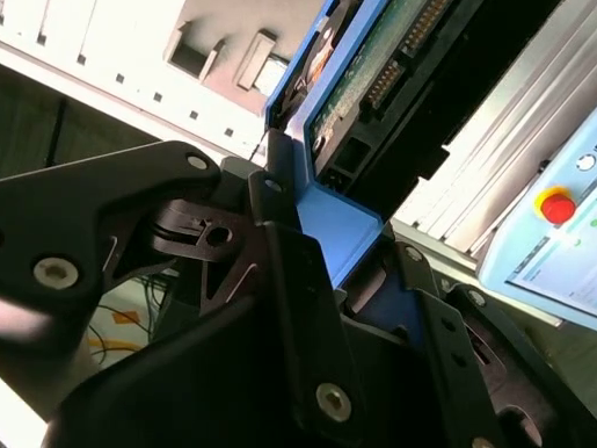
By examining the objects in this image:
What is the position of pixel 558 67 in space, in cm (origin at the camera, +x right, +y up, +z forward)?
(25.1, 15.1, 44.4)

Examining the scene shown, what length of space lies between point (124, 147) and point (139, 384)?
141.1 centimetres

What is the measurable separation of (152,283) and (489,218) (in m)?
1.132

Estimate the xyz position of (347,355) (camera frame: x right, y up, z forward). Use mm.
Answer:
(8, -22, 77)

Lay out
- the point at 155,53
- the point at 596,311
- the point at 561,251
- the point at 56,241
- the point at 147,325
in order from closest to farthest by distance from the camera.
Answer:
1. the point at 56,241
2. the point at 155,53
3. the point at 561,251
4. the point at 596,311
5. the point at 147,325

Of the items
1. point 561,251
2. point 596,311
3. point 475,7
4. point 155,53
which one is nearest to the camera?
point 475,7

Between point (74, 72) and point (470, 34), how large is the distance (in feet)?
1.442

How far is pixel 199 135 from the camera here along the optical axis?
1.576 feet

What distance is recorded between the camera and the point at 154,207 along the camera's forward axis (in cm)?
9.6

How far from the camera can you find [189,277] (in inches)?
48.53

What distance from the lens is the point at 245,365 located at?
0.237ft

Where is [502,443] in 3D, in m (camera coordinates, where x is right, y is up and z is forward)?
(0.034, -0.036, 0.078)

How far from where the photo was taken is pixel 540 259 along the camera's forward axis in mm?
519

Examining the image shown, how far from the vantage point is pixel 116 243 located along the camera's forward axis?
91mm

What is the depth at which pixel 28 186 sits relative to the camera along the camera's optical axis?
7.7 cm

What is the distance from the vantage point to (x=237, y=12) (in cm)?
40.6

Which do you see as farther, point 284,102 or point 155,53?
point 155,53

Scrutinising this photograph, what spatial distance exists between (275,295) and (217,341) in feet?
0.044

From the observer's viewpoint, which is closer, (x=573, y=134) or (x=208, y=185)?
(x=208, y=185)

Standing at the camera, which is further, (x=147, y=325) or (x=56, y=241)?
(x=147, y=325)

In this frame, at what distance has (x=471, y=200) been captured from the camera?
20.57 inches

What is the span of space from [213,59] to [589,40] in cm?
35.0

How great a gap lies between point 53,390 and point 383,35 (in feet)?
0.381
